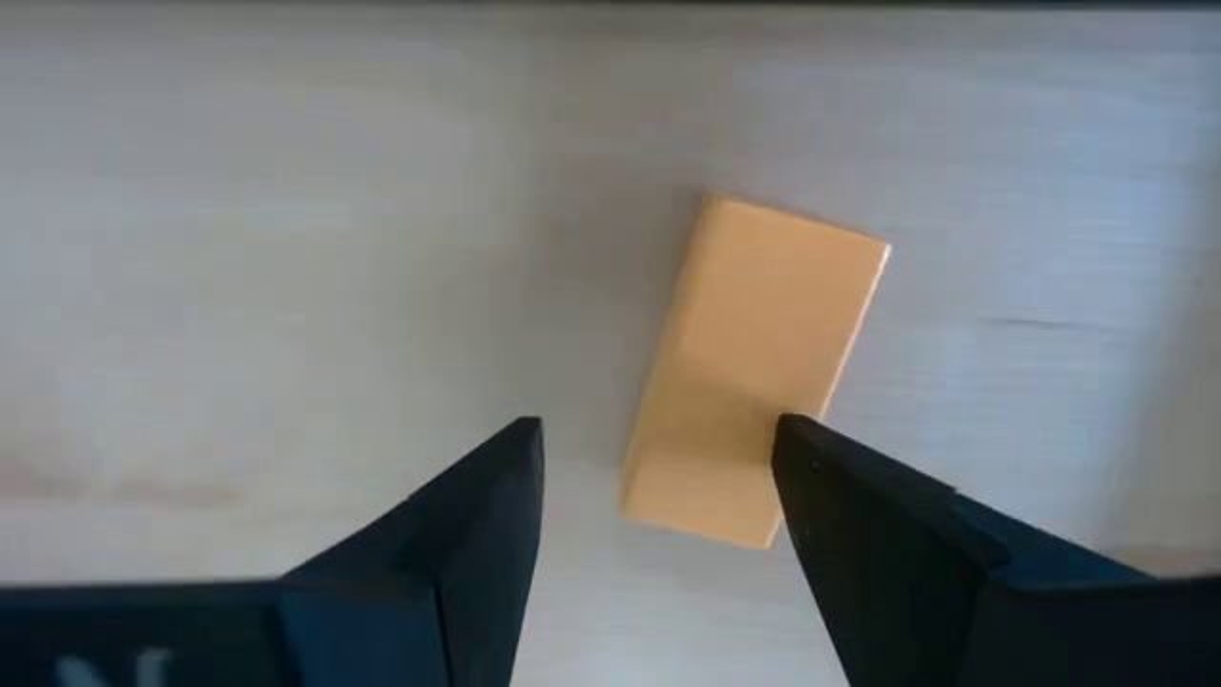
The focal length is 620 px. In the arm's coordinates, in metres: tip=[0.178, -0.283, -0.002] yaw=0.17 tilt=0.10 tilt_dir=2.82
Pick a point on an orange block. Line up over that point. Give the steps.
Orange block: pixel (754, 397)
Where the gripper would land: (670, 444)
Gap right in the image ≈ 0.014 m
Gap up in the image ≈ 0.011 m
Image right, in the arm's axes = (cos(yaw), sin(yaw)) = (cos(0.17), sin(0.17)) = (0.986, 0.169)
Image up, in the arm's axes = (-sin(yaw), cos(yaw)) = (-0.169, 0.986)
Move = gap right · image right + gap up · image up = 0.014 · (0.986, 0.169) + 0.011 · (-0.169, 0.986) = (0.012, 0.013) m
Target = tip + move = (0.178, -0.283) + (0.012, 0.013) = (0.190, -0.270) m
Length of the move = √(0.012² + 0.013²) = 0.018 m
Lined up before moving (within 0.02 m)? 0.018 < 0.02, so yes
